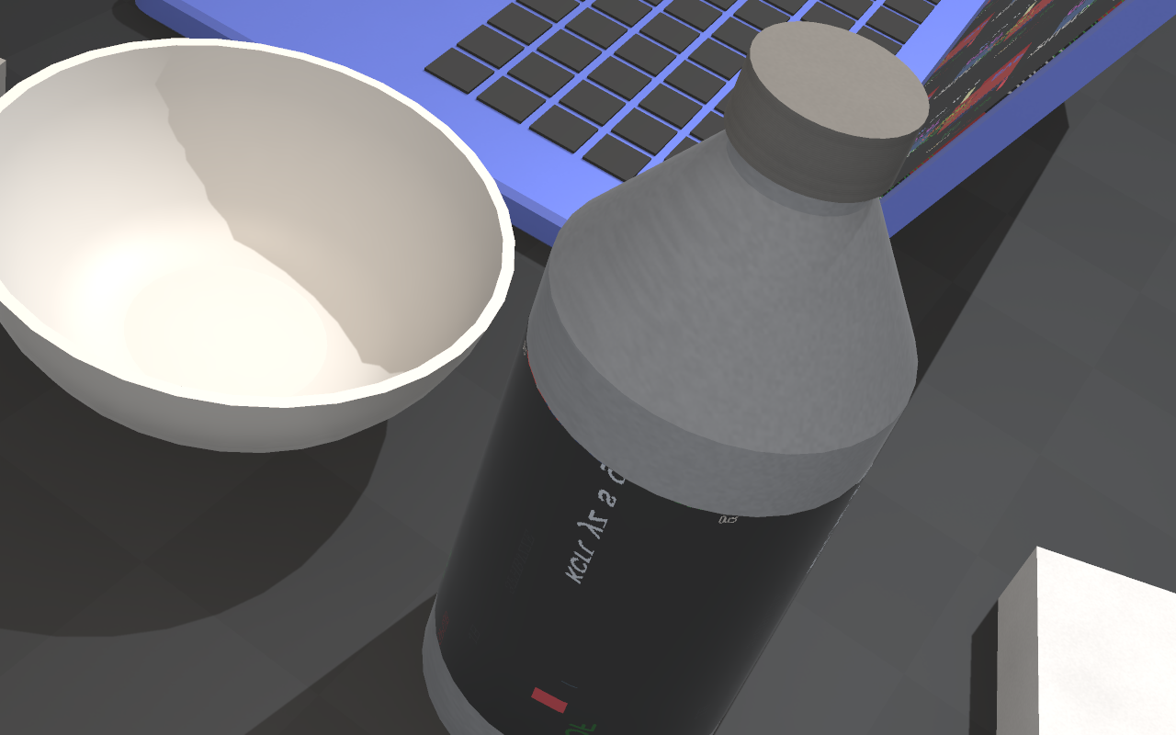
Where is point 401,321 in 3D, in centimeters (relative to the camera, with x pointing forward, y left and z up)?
(41.4, 4.8, 1.2)

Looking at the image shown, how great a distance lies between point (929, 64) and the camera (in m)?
0.577

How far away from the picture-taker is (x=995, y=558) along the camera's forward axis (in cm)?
42.9

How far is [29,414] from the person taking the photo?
37.8 cm

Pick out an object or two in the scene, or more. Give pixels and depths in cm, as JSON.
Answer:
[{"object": "bowl", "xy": [241, 242], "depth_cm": 43.0}]

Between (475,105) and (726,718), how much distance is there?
209 millimetres

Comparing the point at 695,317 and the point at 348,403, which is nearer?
the point at 695,317

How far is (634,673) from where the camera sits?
1.014ft

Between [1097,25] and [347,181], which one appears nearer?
[1097,25]

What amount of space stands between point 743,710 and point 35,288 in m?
0.194

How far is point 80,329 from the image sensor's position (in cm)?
39.2

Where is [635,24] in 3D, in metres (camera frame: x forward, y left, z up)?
(0.543, -0.016, 0.116)

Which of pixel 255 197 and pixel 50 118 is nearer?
pixel 50 118

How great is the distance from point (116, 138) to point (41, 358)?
9.2 centimetres

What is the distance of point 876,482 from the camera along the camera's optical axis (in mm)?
437

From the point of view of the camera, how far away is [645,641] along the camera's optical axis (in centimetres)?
30.2

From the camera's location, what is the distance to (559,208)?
0.464 m

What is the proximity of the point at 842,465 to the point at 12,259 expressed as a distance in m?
0.211
